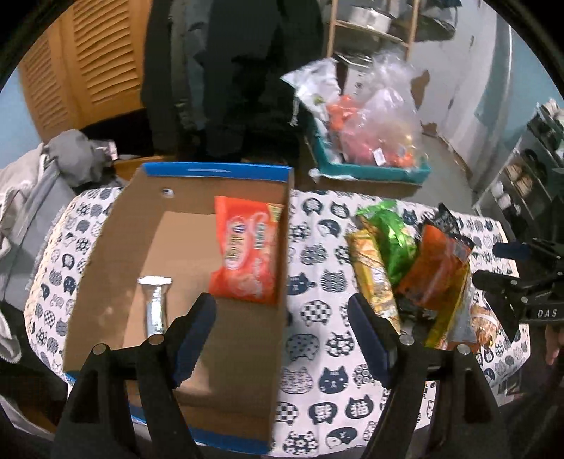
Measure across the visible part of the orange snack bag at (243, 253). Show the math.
Real size ≈ 13.9 cm
Endpoints: (240, 299), (248, 199)
Size in pixels = √((248 - 240)² + (299 - 199)²) = 100 px
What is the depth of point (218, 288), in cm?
26.9
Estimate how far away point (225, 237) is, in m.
0.284
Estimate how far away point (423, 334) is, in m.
0.264
